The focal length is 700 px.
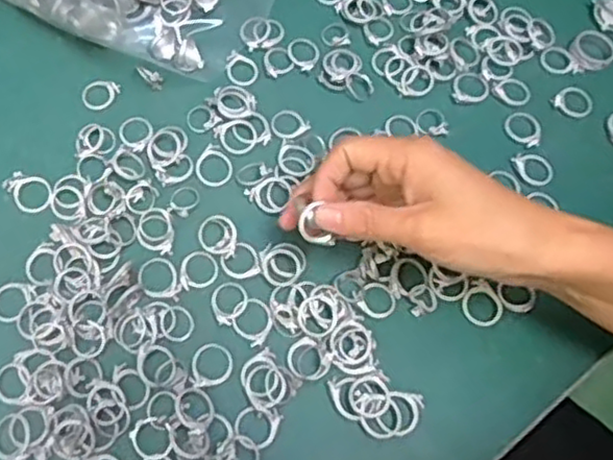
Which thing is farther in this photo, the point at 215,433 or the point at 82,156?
the point at 82,156

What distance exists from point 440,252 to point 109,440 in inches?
7.70

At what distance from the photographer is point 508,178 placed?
0.46 m

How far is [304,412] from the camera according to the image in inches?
15.41

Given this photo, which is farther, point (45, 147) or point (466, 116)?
point (466, 116)

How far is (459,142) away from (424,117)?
0.03 meters

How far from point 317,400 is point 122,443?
0.349ft

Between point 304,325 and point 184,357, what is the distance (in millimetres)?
70

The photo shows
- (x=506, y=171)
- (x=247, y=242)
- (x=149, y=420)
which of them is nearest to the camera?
(x=149, y=420)

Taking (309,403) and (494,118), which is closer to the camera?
(309,403)

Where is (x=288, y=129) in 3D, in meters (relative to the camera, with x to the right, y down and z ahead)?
(-0.012, -0.065, 0.450)

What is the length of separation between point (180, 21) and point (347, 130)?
0.14 metres

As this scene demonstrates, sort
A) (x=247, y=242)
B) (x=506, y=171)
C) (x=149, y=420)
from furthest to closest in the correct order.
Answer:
(x=506, y=171)
(x=247, y=242)
(x=149, y=420)

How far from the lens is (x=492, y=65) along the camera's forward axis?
48.7cm

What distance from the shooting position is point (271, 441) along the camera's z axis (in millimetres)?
384

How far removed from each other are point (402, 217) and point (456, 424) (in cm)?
12.7

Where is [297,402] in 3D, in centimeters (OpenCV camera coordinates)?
(-0.7, 9.1, 39.2)

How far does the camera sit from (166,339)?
393 millimetres

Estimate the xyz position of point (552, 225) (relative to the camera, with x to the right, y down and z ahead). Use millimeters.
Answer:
(111, -4, 342)

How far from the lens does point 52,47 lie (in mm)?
447

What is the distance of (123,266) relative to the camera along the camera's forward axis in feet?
1.31

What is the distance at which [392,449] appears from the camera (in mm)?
395

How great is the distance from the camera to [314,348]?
1.320ft
